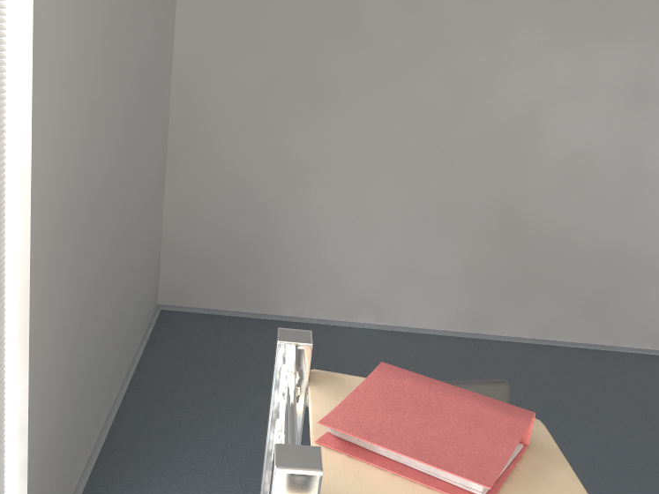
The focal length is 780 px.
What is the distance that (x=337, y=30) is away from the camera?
5381 millimetres

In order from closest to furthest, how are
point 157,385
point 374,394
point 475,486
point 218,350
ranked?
point 475,486
point 374,394
point 157,385
point 218,350

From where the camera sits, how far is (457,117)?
5589 millimetres

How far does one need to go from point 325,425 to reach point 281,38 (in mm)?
4379

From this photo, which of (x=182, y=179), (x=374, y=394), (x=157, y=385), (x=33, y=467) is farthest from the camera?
(x=182, y=179)

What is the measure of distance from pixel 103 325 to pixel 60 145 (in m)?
1.34

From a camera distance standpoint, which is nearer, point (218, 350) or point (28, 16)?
point (28, 16)

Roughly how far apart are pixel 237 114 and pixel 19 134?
3149mm

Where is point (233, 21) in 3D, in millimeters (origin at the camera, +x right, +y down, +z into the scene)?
(-650, -1524, 5330)

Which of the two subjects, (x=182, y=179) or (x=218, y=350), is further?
(x=182, y=179)

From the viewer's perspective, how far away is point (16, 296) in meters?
2.57

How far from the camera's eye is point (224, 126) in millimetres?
5524

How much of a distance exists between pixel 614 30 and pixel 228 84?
2.72 metres

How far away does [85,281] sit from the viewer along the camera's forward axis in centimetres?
336

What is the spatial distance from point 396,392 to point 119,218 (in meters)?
2.81

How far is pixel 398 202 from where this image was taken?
226 inches

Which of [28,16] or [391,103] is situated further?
[391,103]

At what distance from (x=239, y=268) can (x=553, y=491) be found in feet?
15.2

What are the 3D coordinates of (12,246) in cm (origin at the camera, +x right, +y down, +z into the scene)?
(-101, 0, 252)

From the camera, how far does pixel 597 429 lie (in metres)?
4.81

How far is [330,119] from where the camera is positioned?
5548 millimetres

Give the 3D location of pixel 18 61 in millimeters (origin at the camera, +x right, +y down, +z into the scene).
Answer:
(-927, -554, 2363)

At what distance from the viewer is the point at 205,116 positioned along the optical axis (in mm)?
5495
